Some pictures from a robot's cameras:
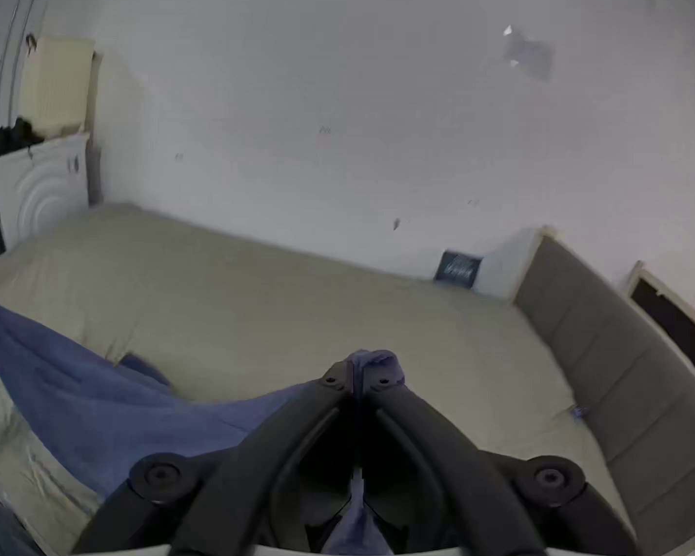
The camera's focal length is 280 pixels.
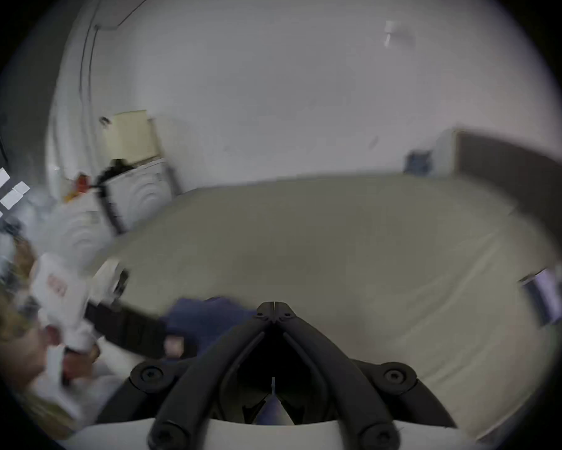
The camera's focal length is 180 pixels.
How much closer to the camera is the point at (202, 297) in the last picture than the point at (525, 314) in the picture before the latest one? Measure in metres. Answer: 0.609
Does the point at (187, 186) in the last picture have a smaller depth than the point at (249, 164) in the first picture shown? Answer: No.
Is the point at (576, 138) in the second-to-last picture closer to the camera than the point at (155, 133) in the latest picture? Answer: Yes.
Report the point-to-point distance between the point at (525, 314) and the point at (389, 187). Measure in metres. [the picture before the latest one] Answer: 0.720
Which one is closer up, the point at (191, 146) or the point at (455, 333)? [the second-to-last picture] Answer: point at (455, 333)
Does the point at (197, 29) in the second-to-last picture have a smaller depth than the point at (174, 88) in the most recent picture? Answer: Yes.
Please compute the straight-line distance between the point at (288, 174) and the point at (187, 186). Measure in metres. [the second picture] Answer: 0.918
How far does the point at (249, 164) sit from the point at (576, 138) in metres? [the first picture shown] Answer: 1.349
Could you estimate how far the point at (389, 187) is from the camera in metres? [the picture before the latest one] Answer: 0.977
